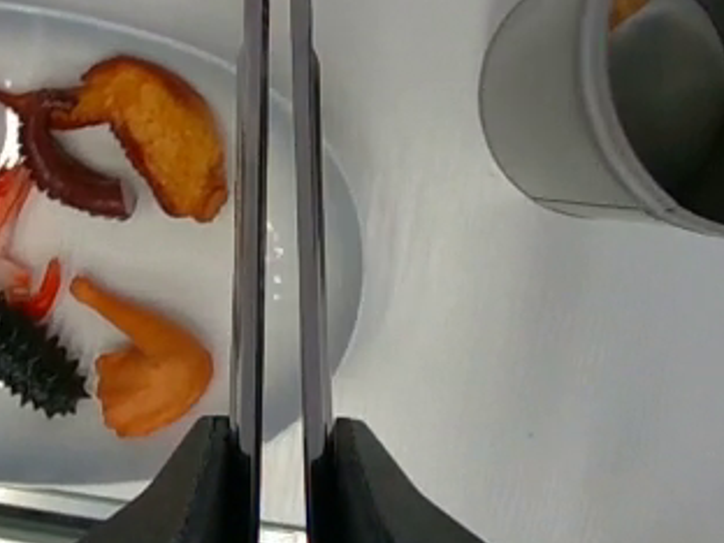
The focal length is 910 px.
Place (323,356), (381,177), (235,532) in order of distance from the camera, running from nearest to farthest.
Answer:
(235,532), (323,356), (381,177)

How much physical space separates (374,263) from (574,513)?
5.82 inches

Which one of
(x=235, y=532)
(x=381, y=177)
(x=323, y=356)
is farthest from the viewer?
(x=381, y=177)

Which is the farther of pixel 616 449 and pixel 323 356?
pixel 616 449

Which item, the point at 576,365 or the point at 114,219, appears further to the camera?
the point at 576,365

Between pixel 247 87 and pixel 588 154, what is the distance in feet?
0.505

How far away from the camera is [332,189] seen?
36.9 cm

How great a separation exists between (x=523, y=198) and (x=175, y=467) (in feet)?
0.999

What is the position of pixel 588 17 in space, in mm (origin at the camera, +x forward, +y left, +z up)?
(250, -60, 67)

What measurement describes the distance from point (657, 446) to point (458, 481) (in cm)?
9.2

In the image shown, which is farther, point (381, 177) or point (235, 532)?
point (381, 177)

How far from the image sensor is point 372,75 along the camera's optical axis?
392 millimetres

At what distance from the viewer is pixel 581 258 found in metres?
0.407

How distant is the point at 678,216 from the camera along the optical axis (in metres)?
0.252

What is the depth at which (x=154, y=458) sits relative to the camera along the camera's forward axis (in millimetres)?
371

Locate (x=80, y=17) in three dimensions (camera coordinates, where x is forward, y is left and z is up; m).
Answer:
(0.350, 0.110, 0.098)

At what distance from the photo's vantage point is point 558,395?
0.412 meters

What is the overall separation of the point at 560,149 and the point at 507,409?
148 millimetres

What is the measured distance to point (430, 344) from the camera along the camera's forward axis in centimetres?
40.5

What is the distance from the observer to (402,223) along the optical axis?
1.310 ft

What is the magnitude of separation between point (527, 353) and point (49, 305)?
210 mm

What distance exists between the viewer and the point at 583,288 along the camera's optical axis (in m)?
0.408

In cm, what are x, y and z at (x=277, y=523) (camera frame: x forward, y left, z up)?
(41.1, 3.9, -11.6)
